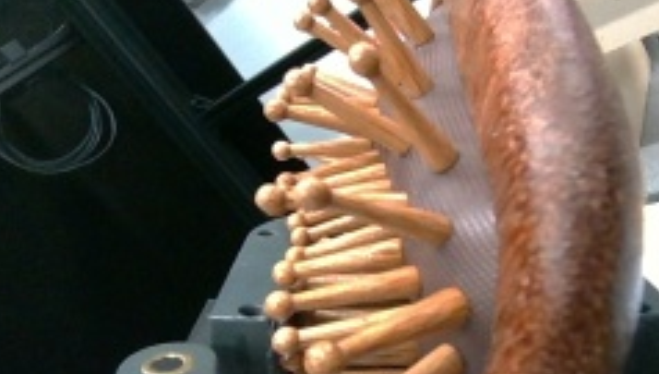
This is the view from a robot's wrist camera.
lens-to-spot at pixel <192, 178> distance: 1.55 m.
lens-to-spot at pixel <42, 65> distance: 1.35 m.
the spot at pixel <654, 26> observed depth: 1.18 m.
the spot at pixel <73, 209> depth: 1.39 m.
est. distance the spot at pixel <654, 231> to the spot at pixel <73, 209>: 1.30 m.
